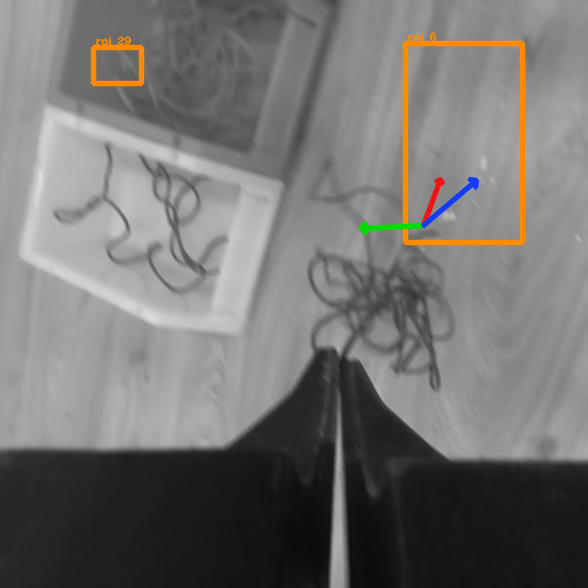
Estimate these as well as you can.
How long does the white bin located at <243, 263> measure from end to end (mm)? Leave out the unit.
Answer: 186
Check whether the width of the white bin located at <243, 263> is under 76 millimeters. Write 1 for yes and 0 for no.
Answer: 0
